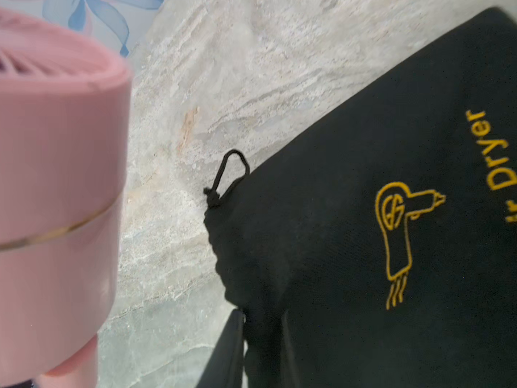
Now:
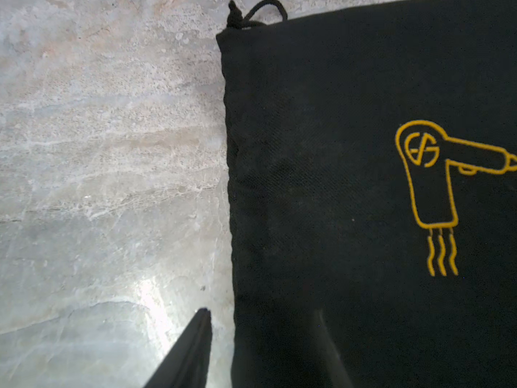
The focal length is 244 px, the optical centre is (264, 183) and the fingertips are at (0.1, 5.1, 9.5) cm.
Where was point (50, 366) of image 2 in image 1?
out of view
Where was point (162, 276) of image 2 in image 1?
[217, 327]
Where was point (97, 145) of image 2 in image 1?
[168, 252]
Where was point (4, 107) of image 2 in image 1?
[119, 239]
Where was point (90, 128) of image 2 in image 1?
[162, 242]
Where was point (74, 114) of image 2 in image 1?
[152, 235]
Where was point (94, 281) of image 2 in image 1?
[185, 337]
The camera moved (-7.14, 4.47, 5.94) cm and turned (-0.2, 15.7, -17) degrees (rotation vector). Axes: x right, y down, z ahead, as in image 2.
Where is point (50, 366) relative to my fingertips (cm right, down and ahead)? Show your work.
Same point in image 1: out of view, so can't triangulate
Estimated depth ≈ 11.4 cm
Right of the camera ≈ -10.0 cm
Down from the camera ≈ 8.0 cm
Offset = (right, down, depth) − fingertips = (-10.0, 8.0, 11.4) − (0.1, 5.1, 9.5) = (-10.1, 2.9, 1.9) cm
Would closing now pinch that exact spot? no
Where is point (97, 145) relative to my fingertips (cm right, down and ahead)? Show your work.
Same point in image 1: (168, 252)
Lens distortion: small, but non-square pixels can throw off triangulation
Estimated depth ≈ 14.9 cm
Right of the camera ≈ -10.2 cm
Down from the camera ≈ -2.1 cm
Offset = (right, down, depth) − fingertips = (-10.2, -2.1, 14.9) − (0.1, 5.1, 9.5) = (-10.3, -7.2, 5.4) cm
Would closing now pinch that exact spot? no
